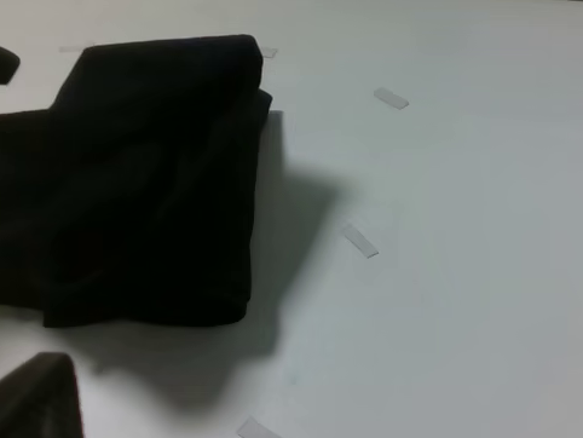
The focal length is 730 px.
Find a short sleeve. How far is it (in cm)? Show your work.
Location: (131, 174)
Edges: (108, 45), (111, 319)
Size in pixels = √((111 − 108)² + (319 − 45)²) = 274 px
Actual size ≈ 17.3 cm
Depth = focal length × actual size / size in pixels = 730 × 17.3 / 274 = 46.1 cm
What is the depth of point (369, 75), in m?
0.615
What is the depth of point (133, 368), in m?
0.440
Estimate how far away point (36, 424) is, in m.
0.110
